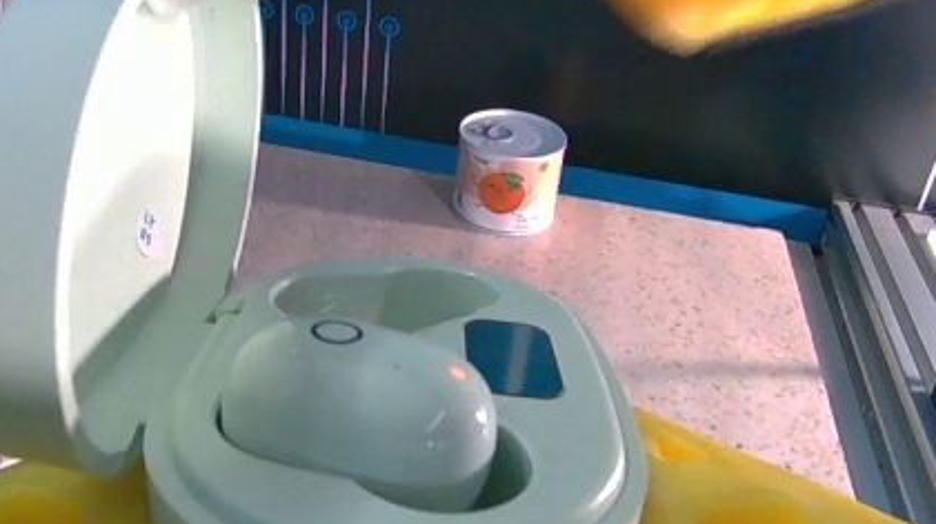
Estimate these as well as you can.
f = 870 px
> How much does the earbud near <363, 402> measure along its longest side?
2.1 cm
> Jaw opening for the small can near <510, 149>?
6.8 cm
> What's the distance between the lid near <41, 243> and the earbud near <363, 402>?
2.6 cm
> Depth reading at the earbud near <363, 402>?
6.4 cm
